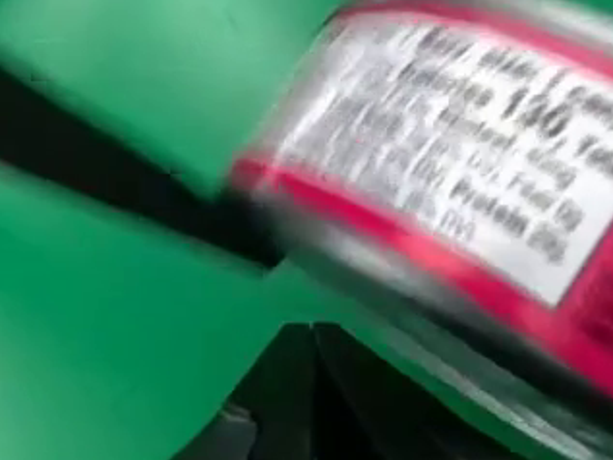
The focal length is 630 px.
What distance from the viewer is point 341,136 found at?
8.2 centimetres

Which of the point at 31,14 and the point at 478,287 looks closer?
the point at 478,287

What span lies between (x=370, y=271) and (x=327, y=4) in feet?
0.544

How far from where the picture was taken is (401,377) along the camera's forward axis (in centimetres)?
8.1

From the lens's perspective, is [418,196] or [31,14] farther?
[31,14]

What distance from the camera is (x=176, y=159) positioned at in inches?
8.58

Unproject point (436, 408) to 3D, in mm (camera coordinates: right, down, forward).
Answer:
(15, 21, 74)

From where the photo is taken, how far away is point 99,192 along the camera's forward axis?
0.077 m

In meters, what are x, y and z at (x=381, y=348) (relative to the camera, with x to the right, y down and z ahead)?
(0.018, 0.029, 0.155)

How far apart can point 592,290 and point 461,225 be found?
15 millimetres

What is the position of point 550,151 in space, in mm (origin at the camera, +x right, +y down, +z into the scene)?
(26, -8, 71)

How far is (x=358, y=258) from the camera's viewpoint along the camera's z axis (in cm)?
7.7

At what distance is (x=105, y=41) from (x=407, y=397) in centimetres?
24.2

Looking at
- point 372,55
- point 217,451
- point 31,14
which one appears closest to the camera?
point 217,451

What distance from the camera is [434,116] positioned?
0.076m

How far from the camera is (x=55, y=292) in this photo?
0.213m

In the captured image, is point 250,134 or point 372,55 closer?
point 372,55

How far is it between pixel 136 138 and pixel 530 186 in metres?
0.187

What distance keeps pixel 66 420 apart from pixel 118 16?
177 mm

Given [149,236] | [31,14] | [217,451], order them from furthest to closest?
[31,14] → [149,236] → [217,451]

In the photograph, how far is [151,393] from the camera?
0.178 m

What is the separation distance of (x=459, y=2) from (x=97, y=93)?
0.207 metres

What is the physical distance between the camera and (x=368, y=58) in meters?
0.084
